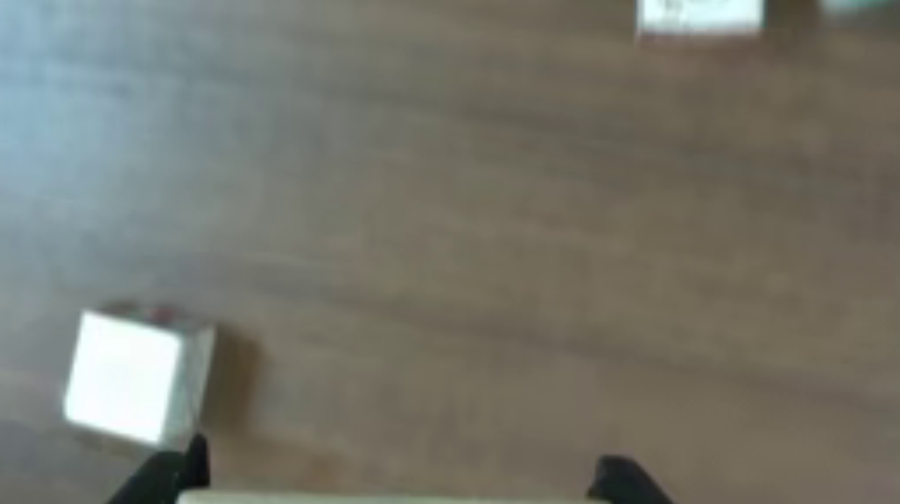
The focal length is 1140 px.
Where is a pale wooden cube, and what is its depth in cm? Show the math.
Pixel: (141, 344)
Edges: (124, 440), (152, 311)
Apparent span = sqrt((152 - 124)^2 + (440 - 311)^2) = 132 px
Physical span ≈ 3.5 cm
Depth = focal length * physical span / apparent span = 1140 * 3.5 / 132 = 30.2 cm
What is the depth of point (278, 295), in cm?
33.4
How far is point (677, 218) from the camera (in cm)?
31.7
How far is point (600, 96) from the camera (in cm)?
32.3
